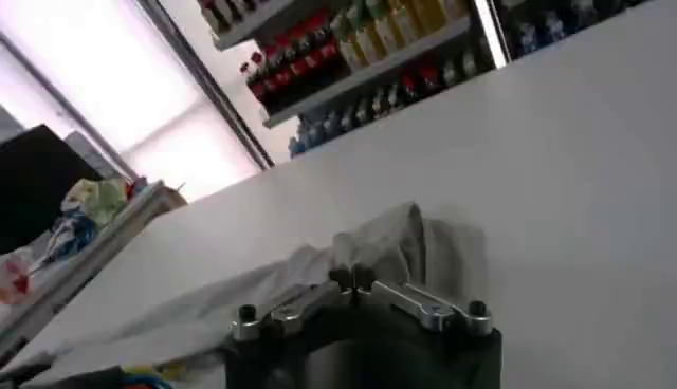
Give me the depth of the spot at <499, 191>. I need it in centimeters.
About 29 centimeters.
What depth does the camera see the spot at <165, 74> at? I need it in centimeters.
227 centimeters.
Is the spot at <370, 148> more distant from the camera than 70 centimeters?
Nope.
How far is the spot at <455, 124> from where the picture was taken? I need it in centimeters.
It's roughly 43 centimeters from the lens.
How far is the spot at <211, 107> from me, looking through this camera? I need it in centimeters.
232 centimeters, roughly.
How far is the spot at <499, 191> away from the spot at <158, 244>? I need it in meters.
roughly 0.65 meters
